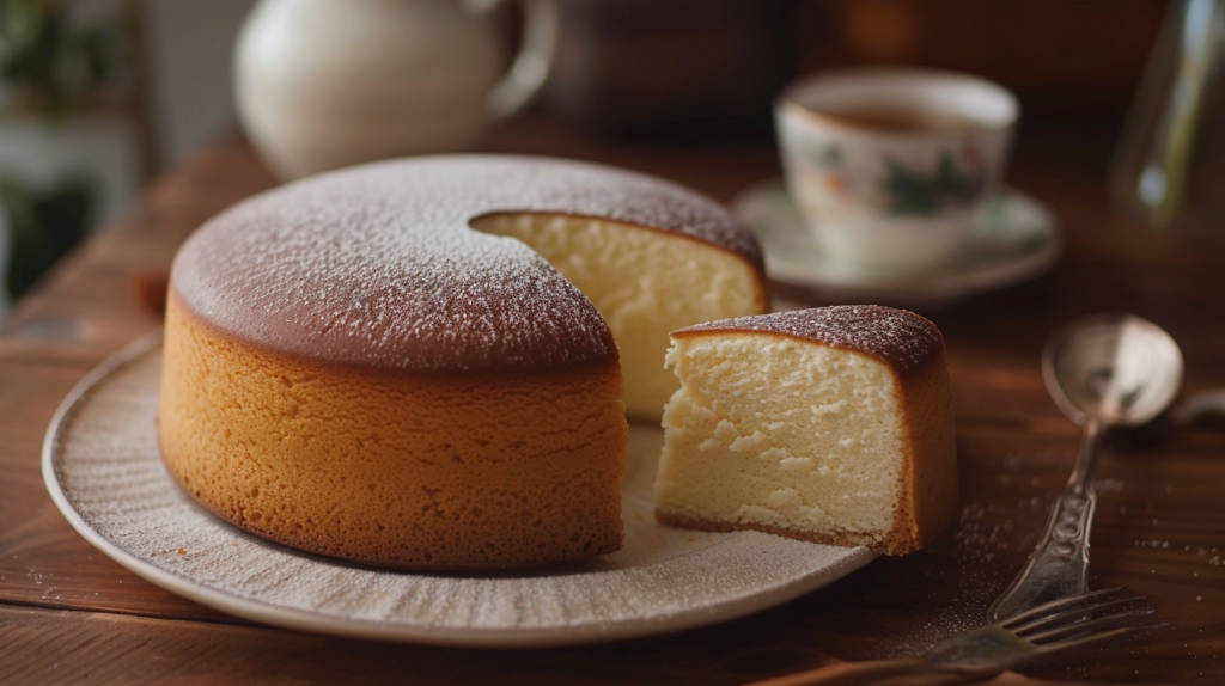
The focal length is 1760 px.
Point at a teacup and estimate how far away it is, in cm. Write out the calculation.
Pixel: (895, 161)
Edges: (786, 176), (1010, 145)
Apparent size = sqrt((1010 - 786)^2 + (176 - 145)^2) = 226 px
Physical size: about 9.3 cm
Depth = focal length * physical size / apparent size = 1760 * 9.3 / 226 = 72.4 cm
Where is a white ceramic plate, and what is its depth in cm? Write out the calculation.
Pixel: (392, 600)
Edges: (49, 484), (864, 564)
Apparent size = sqrt((864 - 49)^2 + (564 - 484)^2) = 819 px
Physical size: about 23.3 cm
Depth = focal length * physical size / apparent size = 1760 * 23.3 / 819 = 50.1 cm
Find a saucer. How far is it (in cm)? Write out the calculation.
Pixel: (975, 269)
Edges: (762, 247), (1059, 255)
Apparent size = sqrt((1059 - 762)^2 + (255 - 247)^2) = 297 px
Physical size: about 12.5 cm
Depth = focal length * physical size / apparent size = 1760 * 12.5 / 297 = 74.1 cm
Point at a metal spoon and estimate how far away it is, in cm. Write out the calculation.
Pixel: (1095, 403)
Edges: (1034, 605), (1129, 314)
Apparent size = sqrt((1129 - 1034)^2 + (605 - 314)^2) = 306 px
Physical size: about 11.1 cm
Depth = focal length * physical size / apparent size = 1760 * 11.1 / 306 = 63.8 cm
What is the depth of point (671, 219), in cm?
61.8
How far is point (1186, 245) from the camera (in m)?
0.81
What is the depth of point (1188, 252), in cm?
80.0
